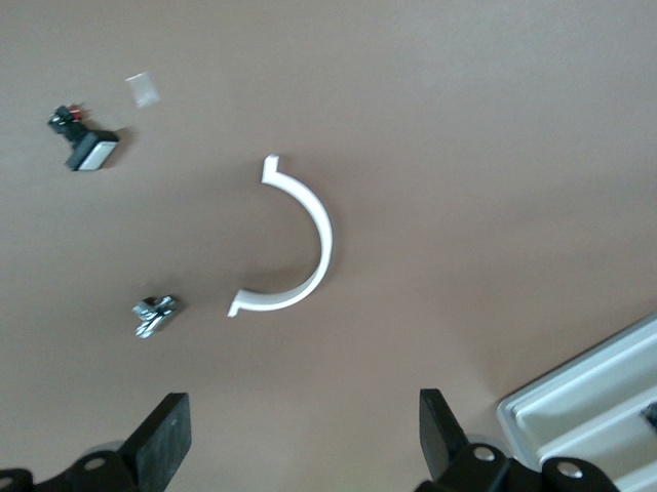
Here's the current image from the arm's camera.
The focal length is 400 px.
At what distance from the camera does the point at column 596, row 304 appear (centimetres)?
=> Depth: 46 centimetres.
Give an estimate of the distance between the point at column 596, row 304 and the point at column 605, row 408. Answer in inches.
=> approx 5 inches
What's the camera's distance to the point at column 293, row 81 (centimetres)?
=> About 40 centimetres from the camera.
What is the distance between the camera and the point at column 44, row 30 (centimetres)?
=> Looks like 39 centimetres.
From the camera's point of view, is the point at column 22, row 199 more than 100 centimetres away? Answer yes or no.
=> No
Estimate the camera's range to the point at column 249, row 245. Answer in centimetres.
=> I'd say 46 centimetres.
